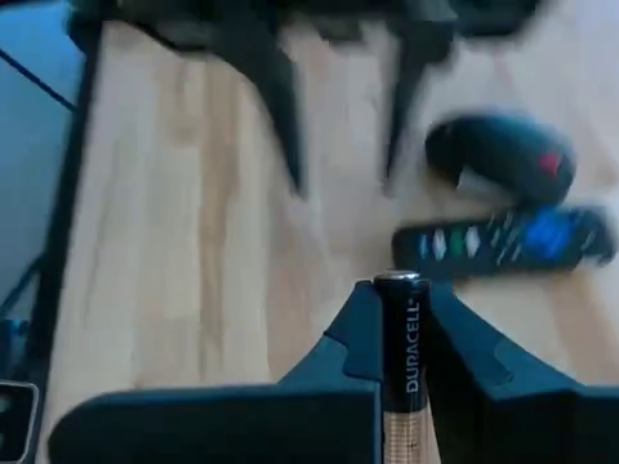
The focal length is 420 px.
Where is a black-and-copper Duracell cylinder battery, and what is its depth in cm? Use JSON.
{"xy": [402, 289], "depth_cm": 9.2}
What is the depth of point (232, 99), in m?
0.36
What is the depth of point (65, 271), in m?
0.30
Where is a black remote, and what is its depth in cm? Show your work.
Pixel: (546, 239)
Endpoints: (394, 250), (615, 234)
Apparent size = sqrt((615 - 394)^2 + (250 - 234)^2) = 222 px
True size: about 14.6 cm
Distance = focal length * true size / apparent size = 420 * 14.6 / 222 = 27.6 cm
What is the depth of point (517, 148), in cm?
28.2
